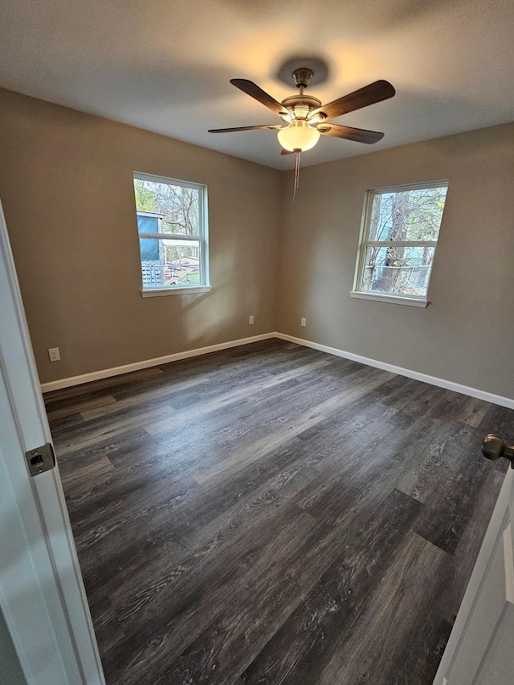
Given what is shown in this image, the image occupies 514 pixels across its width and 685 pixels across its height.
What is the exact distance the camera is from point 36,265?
8.69 feet

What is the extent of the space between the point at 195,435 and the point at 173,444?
6.9 inches

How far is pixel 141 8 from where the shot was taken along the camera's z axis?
152 centimetres

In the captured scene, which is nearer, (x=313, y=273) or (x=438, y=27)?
(x=438, y=27)

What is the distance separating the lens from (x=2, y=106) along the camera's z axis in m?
2.30

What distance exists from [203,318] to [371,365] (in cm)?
219

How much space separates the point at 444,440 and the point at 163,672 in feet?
7.32

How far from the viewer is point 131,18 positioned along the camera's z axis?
5.17 ft

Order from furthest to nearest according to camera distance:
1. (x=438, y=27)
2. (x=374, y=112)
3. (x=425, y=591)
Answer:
1. (x=374, y=112)
2. (x=438, y=27)
3. (x=425, y=591)

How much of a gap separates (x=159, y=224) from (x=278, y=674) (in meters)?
3.56

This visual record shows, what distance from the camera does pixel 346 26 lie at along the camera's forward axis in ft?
5.19

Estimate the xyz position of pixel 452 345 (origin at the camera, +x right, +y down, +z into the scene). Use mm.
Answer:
(2006, 30, 3141)

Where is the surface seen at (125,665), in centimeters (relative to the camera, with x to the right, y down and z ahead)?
(-45, 110, 103)

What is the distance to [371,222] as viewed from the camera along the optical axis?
3639mm

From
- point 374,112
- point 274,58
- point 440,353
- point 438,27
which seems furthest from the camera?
point 440,353

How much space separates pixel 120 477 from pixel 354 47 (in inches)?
111

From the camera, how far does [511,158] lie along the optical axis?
2.58m

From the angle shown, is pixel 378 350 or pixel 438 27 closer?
pixel 438 27

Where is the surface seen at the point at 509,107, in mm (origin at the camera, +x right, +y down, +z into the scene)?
(1864, -1732, 2300)

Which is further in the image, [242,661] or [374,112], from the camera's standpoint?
[374,112]

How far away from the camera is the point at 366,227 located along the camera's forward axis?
3.66 m

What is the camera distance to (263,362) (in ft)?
12.5

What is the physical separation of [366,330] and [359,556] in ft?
9.13
